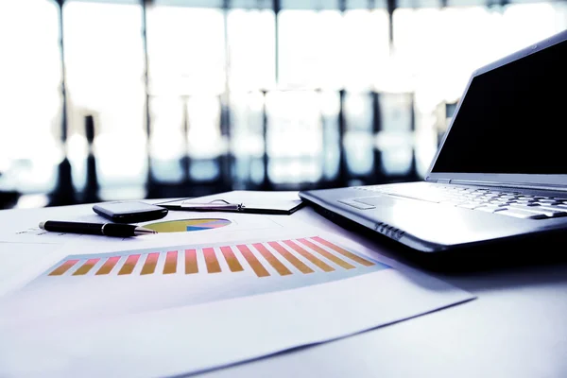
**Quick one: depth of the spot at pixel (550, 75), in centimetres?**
The spot at pixel (550, 75) sits about 50.7 centimetres away.

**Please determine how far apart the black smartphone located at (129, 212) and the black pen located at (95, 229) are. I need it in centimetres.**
8.3 centimetres

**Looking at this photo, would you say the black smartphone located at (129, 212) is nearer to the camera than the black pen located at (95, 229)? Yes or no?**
No

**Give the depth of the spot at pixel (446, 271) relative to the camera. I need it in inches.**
12.0 inches, roughly.

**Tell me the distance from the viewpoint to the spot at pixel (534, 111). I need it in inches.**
The depth is 20.3 inches.

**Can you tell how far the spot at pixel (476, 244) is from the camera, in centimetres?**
That's 29.1 centimetres.

